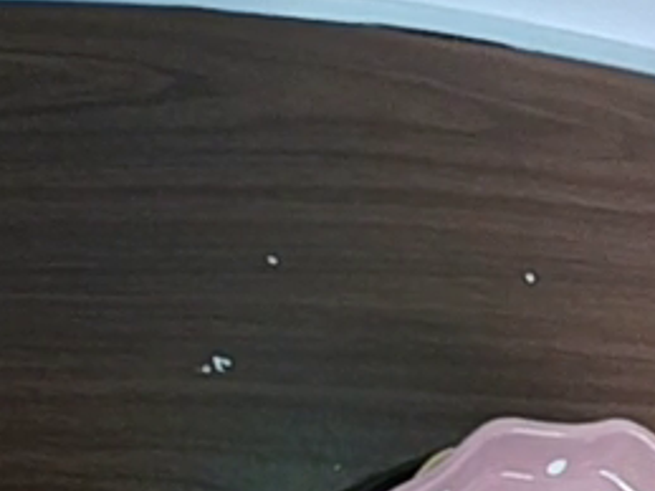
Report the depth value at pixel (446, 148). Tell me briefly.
Estimated at 14.9 inches.

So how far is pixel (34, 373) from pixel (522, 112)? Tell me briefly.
~10.0 inches

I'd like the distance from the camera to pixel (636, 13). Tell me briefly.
Maybe 17.9 inches.

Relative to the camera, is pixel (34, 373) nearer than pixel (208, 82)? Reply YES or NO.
YES.

